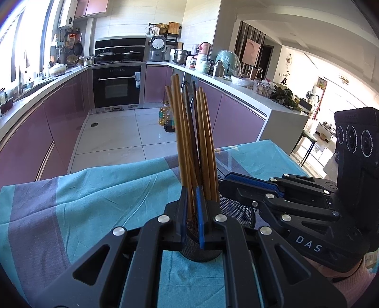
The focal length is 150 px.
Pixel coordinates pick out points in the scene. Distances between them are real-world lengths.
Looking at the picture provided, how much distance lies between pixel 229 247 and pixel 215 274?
0.178 m

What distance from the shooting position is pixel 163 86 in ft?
7.221

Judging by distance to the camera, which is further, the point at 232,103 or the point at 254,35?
the point at 254,35

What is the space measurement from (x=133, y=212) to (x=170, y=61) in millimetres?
2402

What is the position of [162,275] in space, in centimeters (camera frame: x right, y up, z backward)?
(-4.0, -17.5, -15.1)

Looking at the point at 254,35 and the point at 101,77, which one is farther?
the point at 254,35

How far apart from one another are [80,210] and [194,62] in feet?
6.260

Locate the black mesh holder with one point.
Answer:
(237, 211)

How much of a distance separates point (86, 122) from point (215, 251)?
225.8cm

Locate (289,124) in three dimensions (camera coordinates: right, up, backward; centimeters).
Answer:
(66.8, 19.5, -80.8)

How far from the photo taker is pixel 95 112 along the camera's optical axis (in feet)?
6.355

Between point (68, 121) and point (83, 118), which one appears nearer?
point (68, 121)

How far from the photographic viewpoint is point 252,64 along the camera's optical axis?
254.9cm

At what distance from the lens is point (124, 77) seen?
6.007ft

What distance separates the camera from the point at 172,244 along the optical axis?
0.065 meters

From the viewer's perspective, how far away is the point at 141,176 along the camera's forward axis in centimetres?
28.2

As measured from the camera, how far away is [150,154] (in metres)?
1.458

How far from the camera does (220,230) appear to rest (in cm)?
7.3

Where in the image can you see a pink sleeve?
[350,282]
